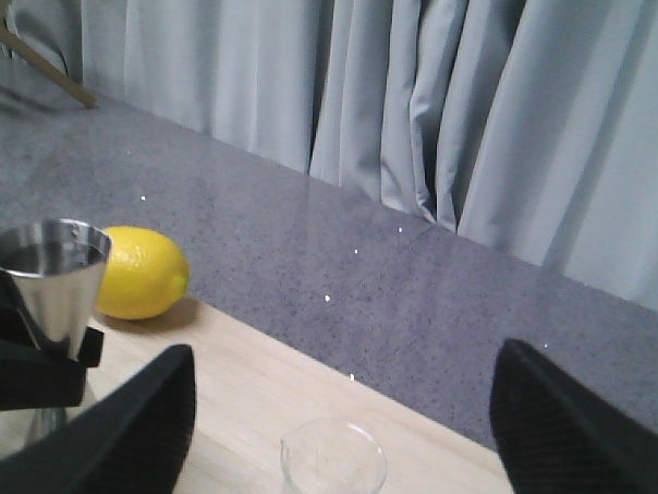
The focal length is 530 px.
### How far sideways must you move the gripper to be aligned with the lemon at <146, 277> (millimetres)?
Left: 138 mm

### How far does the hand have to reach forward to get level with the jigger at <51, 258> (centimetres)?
12.3 cm

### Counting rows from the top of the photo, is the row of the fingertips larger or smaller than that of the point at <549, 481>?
Smaller

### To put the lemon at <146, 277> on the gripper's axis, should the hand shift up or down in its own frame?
Down

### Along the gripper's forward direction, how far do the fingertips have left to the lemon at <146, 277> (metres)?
0.235 m

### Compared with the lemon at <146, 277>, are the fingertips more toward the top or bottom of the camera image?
Bottom

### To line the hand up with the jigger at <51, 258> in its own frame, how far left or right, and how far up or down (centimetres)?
Left: 13.2 cm / down: 2.3 cm

